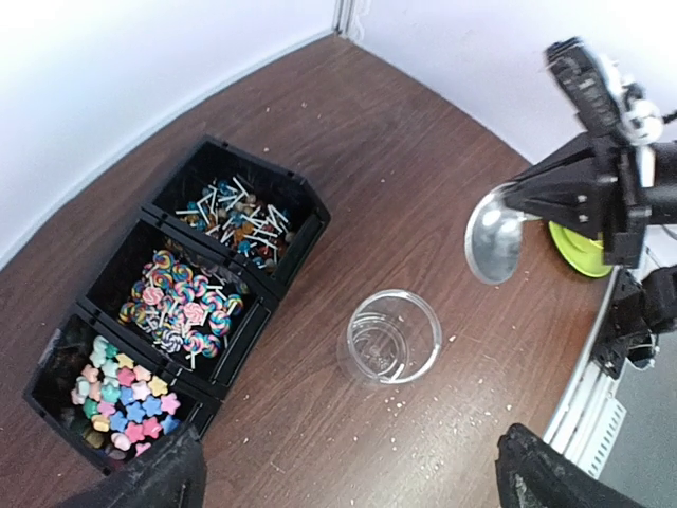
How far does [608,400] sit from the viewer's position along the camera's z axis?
404 mm

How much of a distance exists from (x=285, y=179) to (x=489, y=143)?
1.251 feet

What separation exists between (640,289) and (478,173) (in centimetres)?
31.1

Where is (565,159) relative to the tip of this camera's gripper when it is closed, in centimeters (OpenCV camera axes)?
(14.9, -12.5, 11.3)

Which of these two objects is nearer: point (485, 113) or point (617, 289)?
point (617, 289)

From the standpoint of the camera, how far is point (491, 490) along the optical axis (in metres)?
0.343

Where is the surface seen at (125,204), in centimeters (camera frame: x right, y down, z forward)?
(-30.4, -8.1, 41.9)

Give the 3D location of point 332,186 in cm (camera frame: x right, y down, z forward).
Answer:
(-2.0, -10.5, 47.4)

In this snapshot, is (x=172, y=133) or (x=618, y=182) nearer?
(x=618, y=182)

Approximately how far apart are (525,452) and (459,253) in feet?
1.332

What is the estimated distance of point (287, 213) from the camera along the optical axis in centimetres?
43.2

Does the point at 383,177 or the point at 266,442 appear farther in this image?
the point at 383,177

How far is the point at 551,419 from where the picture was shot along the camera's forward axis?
1.268 ft

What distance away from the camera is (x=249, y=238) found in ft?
1.334

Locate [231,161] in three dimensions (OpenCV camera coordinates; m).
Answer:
(-0.138, -0.122, 0.395)

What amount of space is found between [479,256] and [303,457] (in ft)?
0.883

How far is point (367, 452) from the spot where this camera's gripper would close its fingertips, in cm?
29.6

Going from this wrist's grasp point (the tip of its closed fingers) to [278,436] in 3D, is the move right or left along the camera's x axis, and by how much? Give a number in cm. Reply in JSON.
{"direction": "left", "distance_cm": 7.4}

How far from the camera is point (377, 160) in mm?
505

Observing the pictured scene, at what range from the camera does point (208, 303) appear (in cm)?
37.7

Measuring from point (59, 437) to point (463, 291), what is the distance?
0.538 meters

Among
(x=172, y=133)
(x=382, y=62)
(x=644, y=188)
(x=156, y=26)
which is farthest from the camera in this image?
(x=382, y=62)

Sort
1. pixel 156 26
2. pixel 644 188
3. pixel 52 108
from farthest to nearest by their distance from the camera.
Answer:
pixel 156 26
pixel 52 108
pixel 644 188

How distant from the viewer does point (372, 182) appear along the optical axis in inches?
19.18

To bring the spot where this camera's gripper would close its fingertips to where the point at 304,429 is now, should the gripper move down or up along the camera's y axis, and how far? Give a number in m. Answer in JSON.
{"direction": "down", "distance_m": 0.122}

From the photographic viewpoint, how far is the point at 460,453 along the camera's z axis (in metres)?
0.358

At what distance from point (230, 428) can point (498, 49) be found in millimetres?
696
